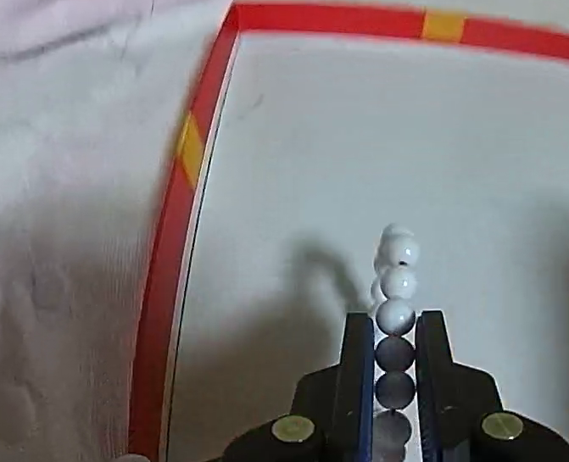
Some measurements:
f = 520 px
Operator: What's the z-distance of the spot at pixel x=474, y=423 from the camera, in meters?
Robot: approximately 0.07 meters
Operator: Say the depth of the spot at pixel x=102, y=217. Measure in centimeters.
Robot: approximately 22 centimeters
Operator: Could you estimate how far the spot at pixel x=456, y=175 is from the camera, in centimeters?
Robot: approximately 23 centimeters
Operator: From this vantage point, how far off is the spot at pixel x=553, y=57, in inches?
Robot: approximately 12 inches
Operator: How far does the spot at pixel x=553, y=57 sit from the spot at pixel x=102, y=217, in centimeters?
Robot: approximately 28 centimeters
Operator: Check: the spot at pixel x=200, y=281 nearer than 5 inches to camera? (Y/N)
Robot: N
